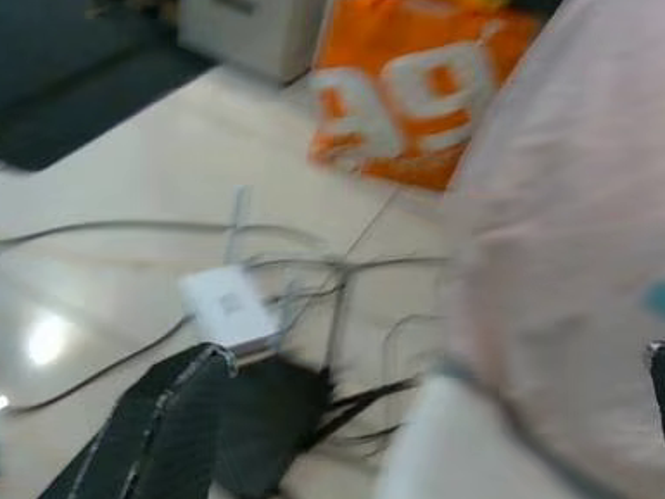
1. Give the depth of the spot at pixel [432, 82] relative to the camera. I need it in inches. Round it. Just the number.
50
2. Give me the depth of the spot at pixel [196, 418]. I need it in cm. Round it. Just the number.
9
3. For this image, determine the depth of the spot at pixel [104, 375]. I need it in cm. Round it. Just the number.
94
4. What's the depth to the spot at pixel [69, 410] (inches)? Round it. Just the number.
35
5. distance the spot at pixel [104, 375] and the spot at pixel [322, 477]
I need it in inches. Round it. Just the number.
12
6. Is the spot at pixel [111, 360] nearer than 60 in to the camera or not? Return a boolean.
True
